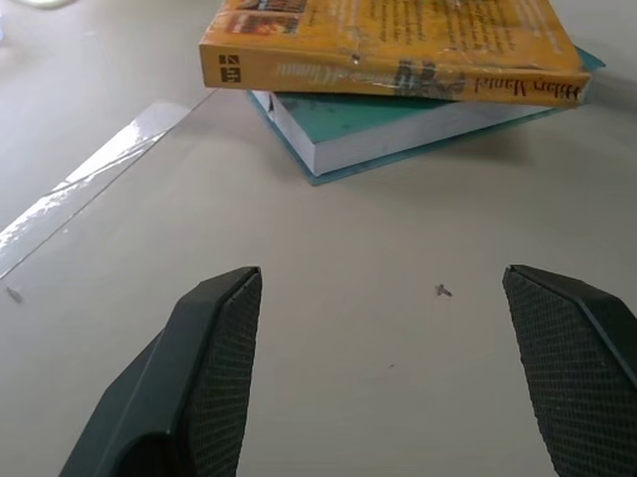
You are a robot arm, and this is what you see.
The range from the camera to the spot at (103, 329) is 228 mm.
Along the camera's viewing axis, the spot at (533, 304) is 90 mm out.
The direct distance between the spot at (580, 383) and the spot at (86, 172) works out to 302 mm.
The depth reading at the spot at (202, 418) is 65 mm.
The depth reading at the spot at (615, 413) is 64 mm.
